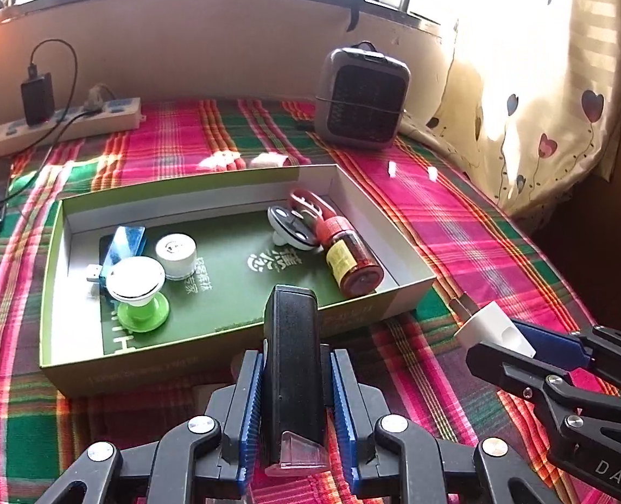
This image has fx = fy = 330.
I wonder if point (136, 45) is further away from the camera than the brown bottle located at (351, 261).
Yep
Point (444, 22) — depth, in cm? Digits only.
53.6
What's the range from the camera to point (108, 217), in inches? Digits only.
9.1
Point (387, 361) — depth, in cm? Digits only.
20.1
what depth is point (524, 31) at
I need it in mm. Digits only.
453
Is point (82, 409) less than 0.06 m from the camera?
Nope
